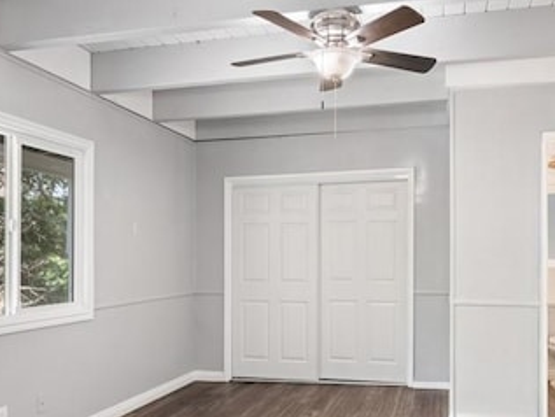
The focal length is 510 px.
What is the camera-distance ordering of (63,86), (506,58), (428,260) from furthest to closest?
(428,260) > (63,86) > (506,58)

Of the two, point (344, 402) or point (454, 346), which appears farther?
point (344, 402)

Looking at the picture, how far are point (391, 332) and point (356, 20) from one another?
3.11 m

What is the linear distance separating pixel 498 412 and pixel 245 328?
2.68m

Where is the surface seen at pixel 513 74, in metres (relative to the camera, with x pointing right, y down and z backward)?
(1.67, -0.93, -3.56)

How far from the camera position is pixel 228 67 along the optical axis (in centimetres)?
364

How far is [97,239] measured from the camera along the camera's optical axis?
3.95m

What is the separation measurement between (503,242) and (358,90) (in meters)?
1.66

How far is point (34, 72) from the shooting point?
3545mm

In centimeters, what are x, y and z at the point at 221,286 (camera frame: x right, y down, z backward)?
(-55, 83, -531)

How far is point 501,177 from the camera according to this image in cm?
357

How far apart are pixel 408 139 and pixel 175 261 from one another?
2530 millimetres

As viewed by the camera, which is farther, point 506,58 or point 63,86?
point 63,86

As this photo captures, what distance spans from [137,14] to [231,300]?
3060 mm

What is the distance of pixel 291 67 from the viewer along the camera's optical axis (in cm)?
346

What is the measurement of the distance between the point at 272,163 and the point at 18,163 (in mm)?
2410

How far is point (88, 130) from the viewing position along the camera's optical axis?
3972mm

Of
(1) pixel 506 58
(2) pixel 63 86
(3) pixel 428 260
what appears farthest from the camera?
(3) pixel 428 260

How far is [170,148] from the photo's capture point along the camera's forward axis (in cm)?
506

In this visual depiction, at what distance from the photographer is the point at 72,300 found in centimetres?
377

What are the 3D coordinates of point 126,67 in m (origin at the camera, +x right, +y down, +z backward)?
(-1.02, -0.95, -3.91)

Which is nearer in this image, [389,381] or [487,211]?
[487,211]

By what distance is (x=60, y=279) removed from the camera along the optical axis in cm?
371
